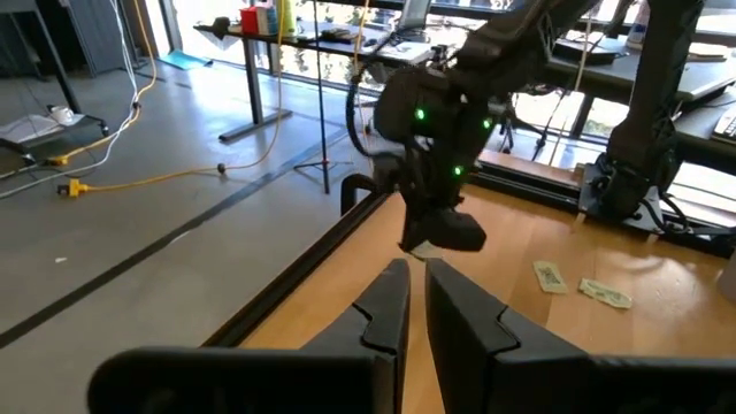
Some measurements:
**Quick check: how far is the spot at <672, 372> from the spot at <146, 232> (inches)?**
87.0 in

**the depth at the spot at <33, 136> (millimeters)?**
2381 mm

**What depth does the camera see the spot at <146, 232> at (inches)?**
74.8 in

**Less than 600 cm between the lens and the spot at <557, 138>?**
Yes

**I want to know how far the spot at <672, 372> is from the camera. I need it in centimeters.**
3.3 cm

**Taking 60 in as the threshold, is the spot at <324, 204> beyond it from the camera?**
Yes

